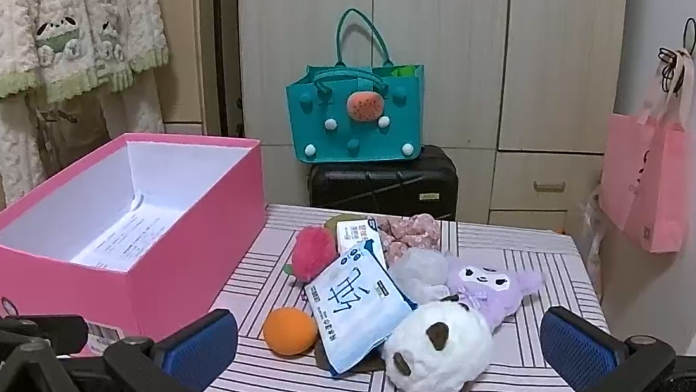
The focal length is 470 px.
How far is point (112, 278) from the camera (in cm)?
28.2
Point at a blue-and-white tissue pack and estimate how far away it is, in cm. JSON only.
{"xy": [357, 306], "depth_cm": 37.2}
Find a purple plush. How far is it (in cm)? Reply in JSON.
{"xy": [490, 292], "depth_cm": 40.5}
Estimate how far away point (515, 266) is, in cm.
50.1
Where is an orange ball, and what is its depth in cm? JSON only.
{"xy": [290, 328], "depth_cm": 35.9}
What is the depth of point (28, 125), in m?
0.836
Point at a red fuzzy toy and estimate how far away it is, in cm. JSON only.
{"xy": [315, 248], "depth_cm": 43.7}
